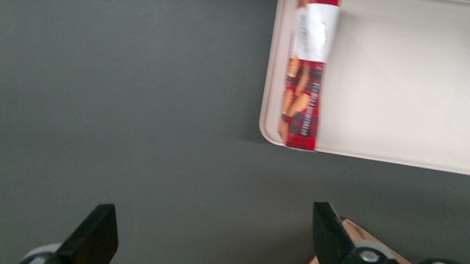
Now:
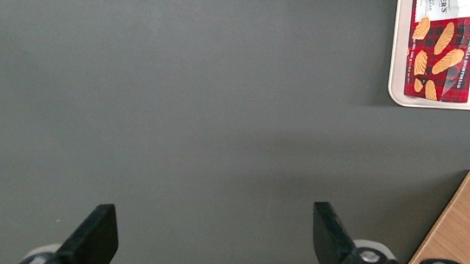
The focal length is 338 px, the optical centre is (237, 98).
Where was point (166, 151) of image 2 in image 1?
[34, 164]
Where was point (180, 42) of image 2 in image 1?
[52, 56]
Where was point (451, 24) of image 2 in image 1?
[307, 66]
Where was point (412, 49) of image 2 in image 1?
[285, 86]
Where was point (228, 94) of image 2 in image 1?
[98, 113]
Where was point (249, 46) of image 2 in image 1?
[121, 67]
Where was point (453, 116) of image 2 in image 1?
[328, 160]
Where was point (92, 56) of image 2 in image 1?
out of view
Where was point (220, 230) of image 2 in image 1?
hidden
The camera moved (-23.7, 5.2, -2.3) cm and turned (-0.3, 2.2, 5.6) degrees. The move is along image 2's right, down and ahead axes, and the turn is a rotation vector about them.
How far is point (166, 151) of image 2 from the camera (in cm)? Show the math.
In image 1: (34, 164)
Lens distortion: small
With the camera's turn undone = (34, 164) rotated by (0.3, -2.2, -5.6) degrees = (24, 184)
Shift in x = 24 - 166 = -142 px
Pixels from centre = 24 - 237 = -213 px
Depth = (focal length * move right - pixels from centre * move ahead) / shift = (338 * (-23.7) - (-213) * (-2.3)) / (-142) = (-8010.6 - 489.9) / (-142) = -8500.5 / (-142) = 59.9 cm
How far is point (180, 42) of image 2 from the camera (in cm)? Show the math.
In image 1: (52, 56)
Lens distortion: small
With the camera's turn undone = (52, 56) rotated by (0.3, -2.2, -5.6) degrees = (31, 73)
Shift in x = 31 - 180 = -149 px
Pixels from centre = 31 - 237 = -206 px
Depth = (focal length * move right - pixels from centre * move ahead) / shift = (338 * (-23.7) - (-206) * (-2.3)) / (-149) = (-8010.6 - 473.8) / (-149) = -8484.4 / (-149) = 56.9 cm
